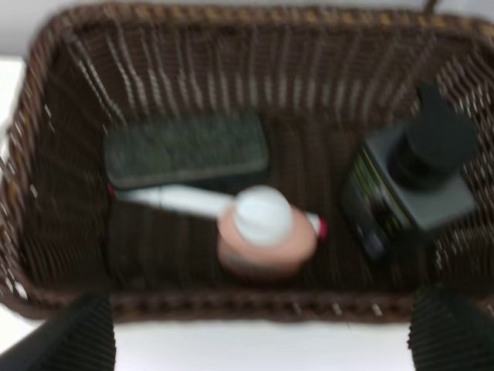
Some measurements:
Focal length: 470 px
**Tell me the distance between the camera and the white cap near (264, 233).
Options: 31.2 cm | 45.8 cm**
31.2 cm

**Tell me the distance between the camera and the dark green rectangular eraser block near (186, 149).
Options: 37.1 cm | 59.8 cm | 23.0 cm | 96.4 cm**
37.1 cm

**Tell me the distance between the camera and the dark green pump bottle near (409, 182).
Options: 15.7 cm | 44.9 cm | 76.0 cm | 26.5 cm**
26.5 cm

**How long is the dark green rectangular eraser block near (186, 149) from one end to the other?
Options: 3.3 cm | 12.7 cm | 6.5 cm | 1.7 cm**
12.7 cm

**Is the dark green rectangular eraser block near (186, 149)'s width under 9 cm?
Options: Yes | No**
Yes

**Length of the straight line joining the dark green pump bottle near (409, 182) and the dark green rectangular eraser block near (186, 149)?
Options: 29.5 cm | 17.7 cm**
17.7 cm

